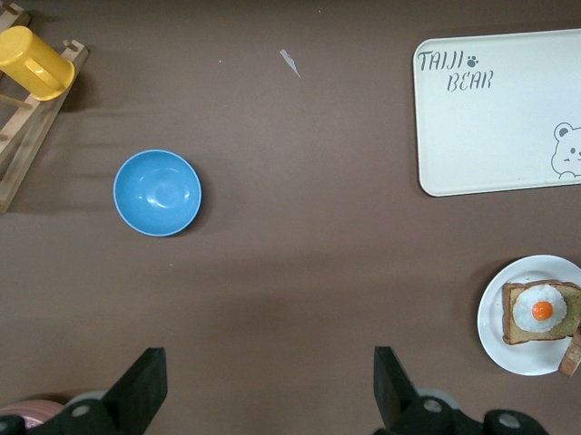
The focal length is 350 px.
From this view, does the blue bowl at (156, 186) appear narrower than 6 cm? True or false?
false
Which way must the blue bowl at (156, 186) move to reach the tray at (499, 95), left or right?
right
With an aperture of 4 cm, is the gripper too narrow for the egg slice? True or false?
true
Which vertical direction in the frame gets the blue bowl at (156, 186) over to the tray at (499, 95)?
up
Given the bread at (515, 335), is the blue bowl at (156, 186) left or right of it in the image?
left
